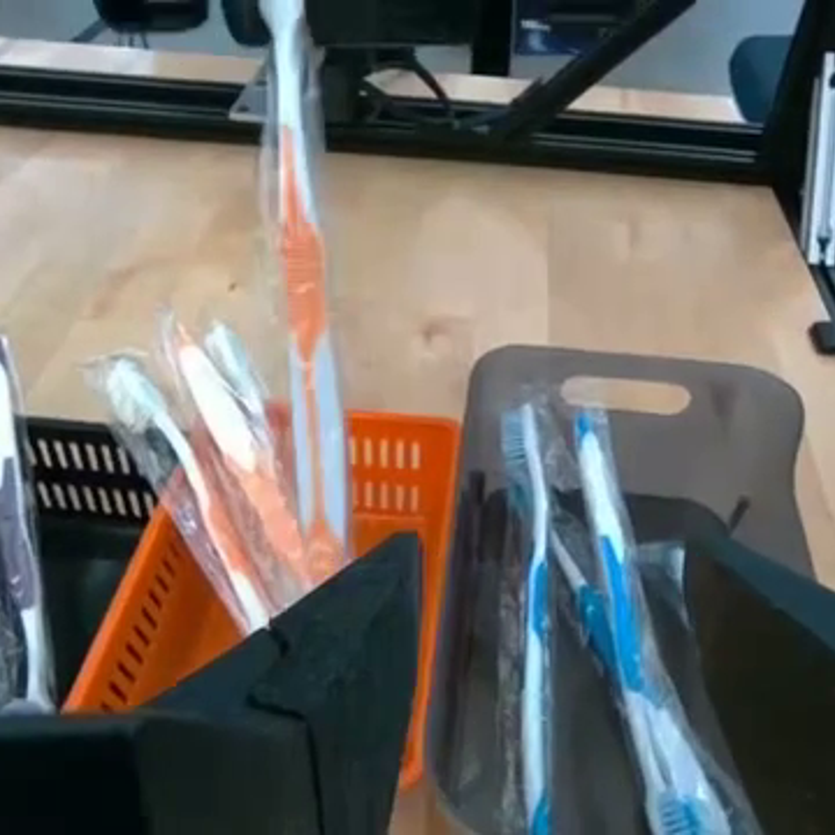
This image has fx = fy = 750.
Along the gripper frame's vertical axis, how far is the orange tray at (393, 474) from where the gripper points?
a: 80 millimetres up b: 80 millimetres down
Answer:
b
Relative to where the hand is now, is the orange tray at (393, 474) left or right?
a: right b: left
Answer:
b
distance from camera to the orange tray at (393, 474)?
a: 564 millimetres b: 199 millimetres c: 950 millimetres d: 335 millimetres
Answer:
d
